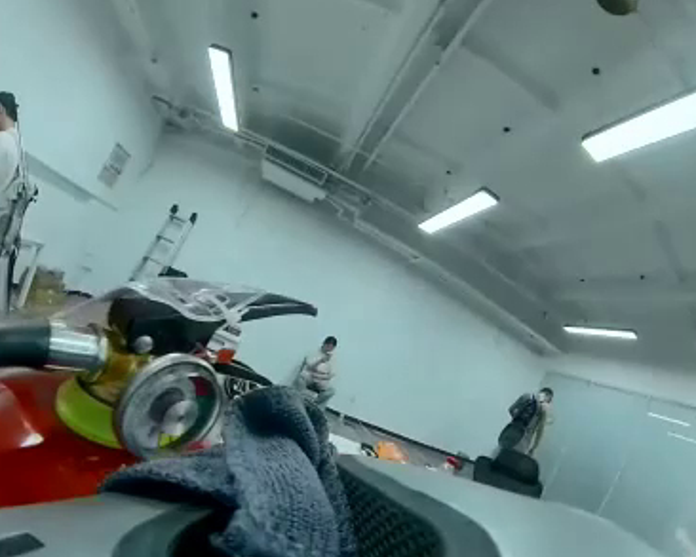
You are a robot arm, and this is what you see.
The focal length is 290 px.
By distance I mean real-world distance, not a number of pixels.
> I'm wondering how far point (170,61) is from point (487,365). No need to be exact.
679 centimetres
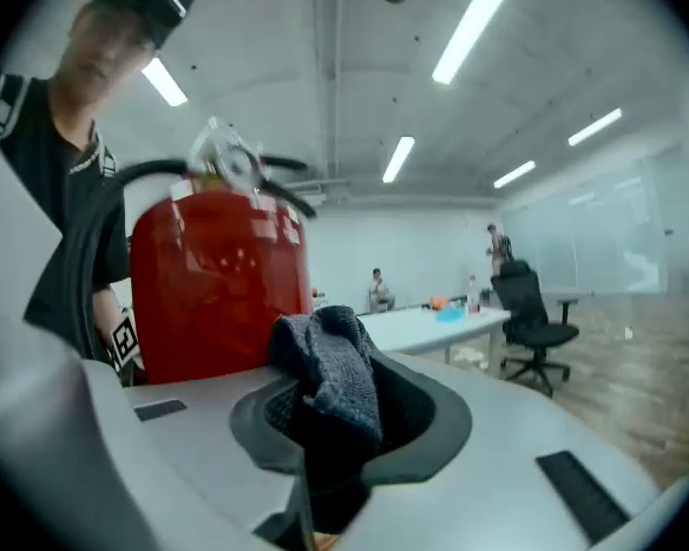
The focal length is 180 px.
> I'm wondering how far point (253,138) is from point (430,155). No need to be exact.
386 centimetres
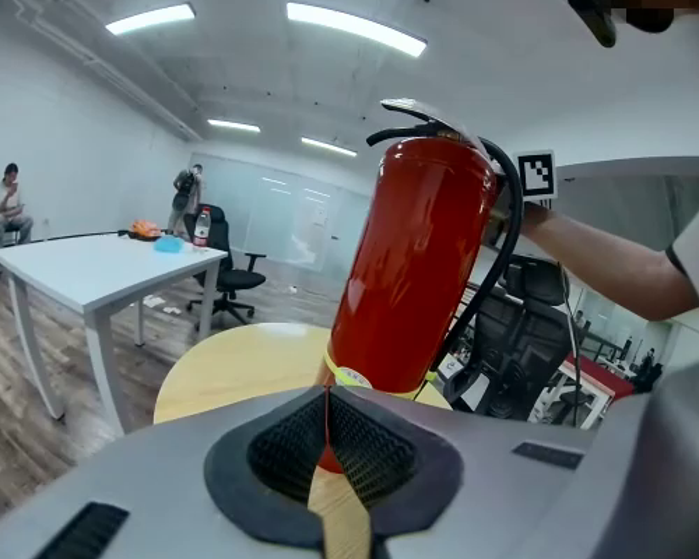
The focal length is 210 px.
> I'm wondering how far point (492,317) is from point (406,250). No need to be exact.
94 centimetres
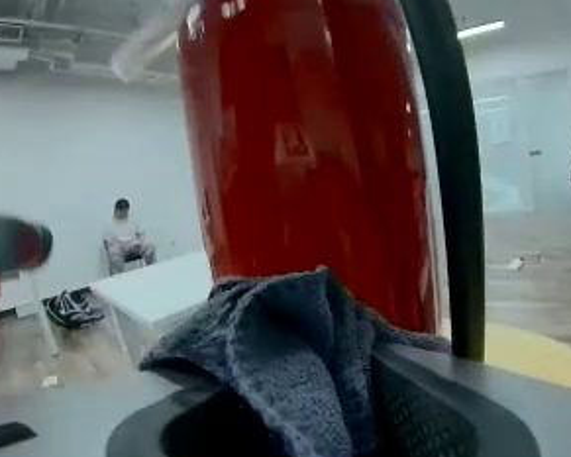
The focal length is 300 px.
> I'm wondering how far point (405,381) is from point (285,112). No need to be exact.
10 centimetres
